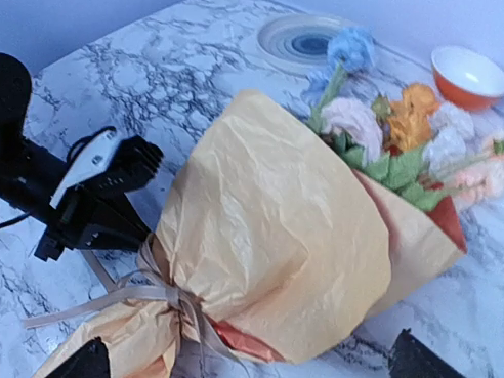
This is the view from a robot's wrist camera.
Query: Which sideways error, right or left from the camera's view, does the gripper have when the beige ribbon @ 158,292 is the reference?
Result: right
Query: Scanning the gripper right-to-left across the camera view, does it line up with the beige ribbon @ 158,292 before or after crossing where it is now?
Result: after
